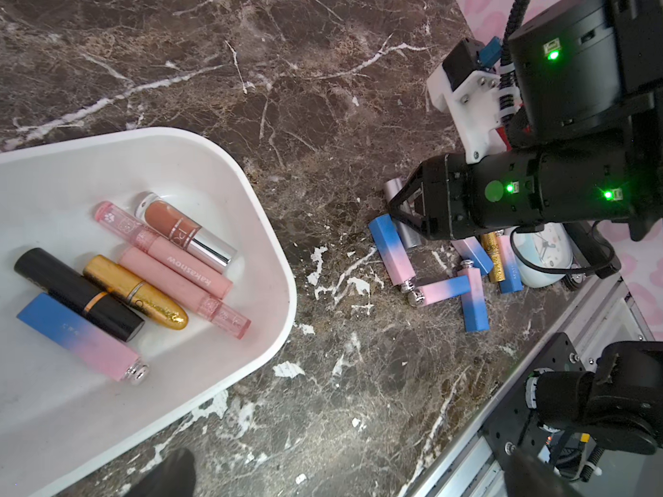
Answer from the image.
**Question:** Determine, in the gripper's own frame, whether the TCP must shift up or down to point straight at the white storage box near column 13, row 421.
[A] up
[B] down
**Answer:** B

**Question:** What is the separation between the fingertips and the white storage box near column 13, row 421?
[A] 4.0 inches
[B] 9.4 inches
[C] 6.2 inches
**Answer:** B

